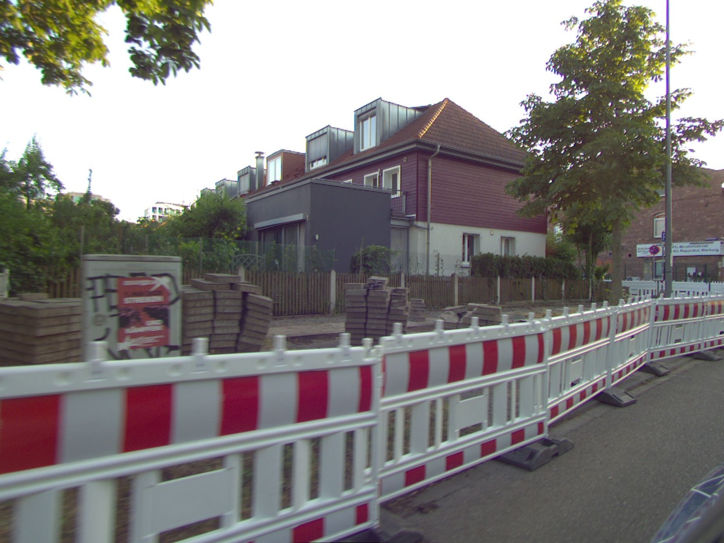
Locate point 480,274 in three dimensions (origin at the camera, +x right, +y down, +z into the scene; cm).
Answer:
(430, 10, 1649)

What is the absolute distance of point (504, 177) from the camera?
66.0ft

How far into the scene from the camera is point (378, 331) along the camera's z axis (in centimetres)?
682

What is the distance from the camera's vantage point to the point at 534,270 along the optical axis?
738 inches

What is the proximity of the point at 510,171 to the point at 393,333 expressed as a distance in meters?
15.7

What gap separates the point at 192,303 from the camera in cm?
508

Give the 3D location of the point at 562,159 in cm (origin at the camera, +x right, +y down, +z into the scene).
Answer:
(519, -280, 1181)

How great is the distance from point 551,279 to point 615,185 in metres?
9.03

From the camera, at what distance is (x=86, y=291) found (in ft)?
11.8

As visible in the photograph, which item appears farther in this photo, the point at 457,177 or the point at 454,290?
the point at 457,177

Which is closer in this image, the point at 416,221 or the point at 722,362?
the point at 722,362

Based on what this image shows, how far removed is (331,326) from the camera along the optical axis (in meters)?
8.83

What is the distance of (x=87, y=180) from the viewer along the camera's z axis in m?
14.9

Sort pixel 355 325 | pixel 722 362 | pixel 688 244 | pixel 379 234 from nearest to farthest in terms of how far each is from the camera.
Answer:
pixel 355 325 < pixel 722 362 < pixel 379 234 < pixel 688 244

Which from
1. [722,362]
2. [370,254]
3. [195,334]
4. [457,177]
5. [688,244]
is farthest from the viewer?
[688,244]

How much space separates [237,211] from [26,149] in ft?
27.6

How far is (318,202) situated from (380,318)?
891 centimetres

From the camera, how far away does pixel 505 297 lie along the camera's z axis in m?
17.4

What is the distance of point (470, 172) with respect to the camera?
1887 centimetres

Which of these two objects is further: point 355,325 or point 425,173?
point 425,173

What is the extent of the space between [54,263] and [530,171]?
1187cm

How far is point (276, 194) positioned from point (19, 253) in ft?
31.9

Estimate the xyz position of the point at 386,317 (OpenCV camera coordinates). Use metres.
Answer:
(0.37, 0.67, 6.81)
